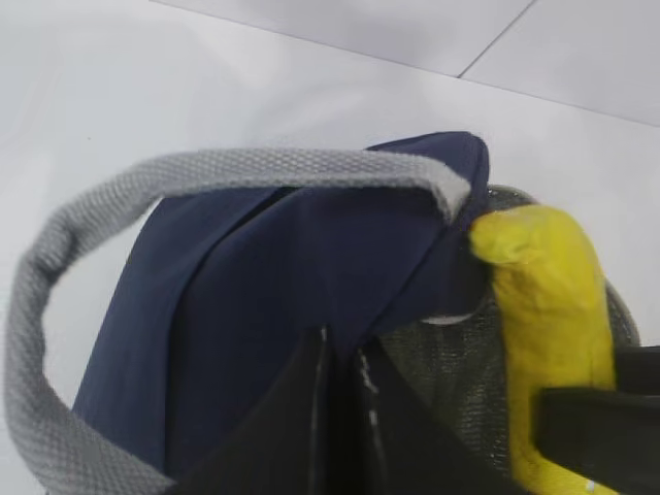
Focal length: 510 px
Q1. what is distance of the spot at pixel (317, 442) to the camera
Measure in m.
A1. 0.073

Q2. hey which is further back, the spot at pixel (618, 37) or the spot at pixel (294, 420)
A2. spot at pixel (618, 37)

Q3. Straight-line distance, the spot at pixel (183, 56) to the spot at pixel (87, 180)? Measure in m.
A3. 0.139

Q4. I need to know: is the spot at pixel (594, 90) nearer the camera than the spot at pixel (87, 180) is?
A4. no

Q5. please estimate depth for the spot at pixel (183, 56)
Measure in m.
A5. 0.418

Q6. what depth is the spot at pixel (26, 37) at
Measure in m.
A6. 0.369

